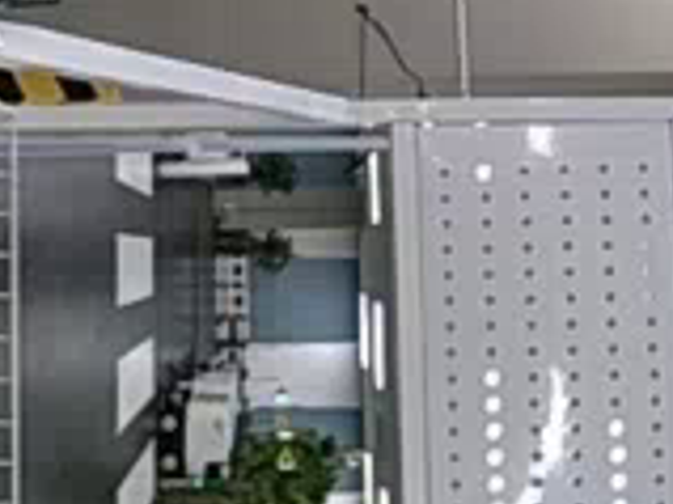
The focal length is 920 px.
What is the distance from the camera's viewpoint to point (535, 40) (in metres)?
2.283

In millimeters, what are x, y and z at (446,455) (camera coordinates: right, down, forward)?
(65, 125, 602)

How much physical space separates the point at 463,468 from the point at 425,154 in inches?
7.74

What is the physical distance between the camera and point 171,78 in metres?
0.426

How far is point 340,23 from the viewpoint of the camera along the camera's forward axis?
224.8 cm

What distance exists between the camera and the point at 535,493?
2.004ft

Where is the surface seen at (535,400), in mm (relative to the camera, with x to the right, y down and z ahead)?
(121, 91, 606)

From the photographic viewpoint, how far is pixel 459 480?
604 millimetres

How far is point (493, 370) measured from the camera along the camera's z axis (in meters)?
0.601

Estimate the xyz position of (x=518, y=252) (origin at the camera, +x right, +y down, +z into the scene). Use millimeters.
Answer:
(111, -1, 600)

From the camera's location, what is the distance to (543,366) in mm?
605

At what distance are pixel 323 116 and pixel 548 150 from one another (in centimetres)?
15.1

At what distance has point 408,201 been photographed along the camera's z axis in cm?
58.7

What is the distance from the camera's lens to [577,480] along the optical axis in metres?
0.614
